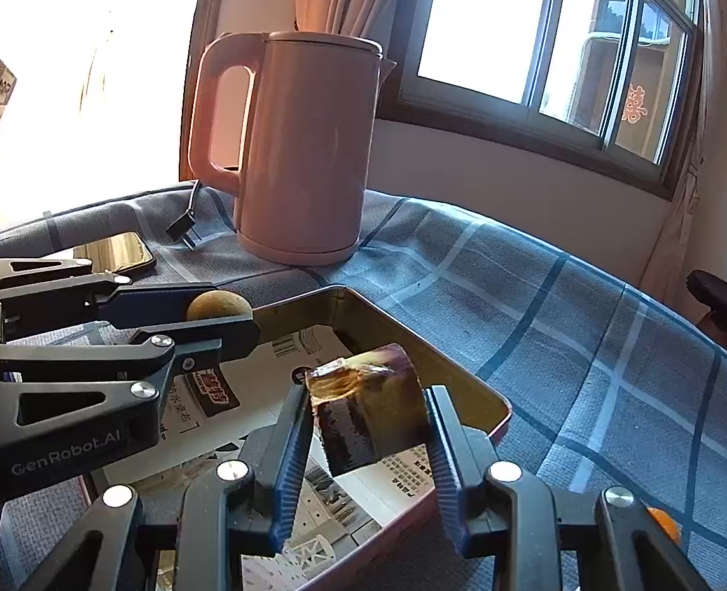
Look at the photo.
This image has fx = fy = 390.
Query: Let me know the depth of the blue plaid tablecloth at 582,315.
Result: 13.2 in
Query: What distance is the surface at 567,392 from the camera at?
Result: 10.9 in
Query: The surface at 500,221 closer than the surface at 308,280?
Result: nope
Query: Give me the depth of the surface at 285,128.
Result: 13.3 in
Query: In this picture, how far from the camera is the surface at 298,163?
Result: 13.9 in
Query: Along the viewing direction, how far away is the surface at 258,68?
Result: 12.5 in
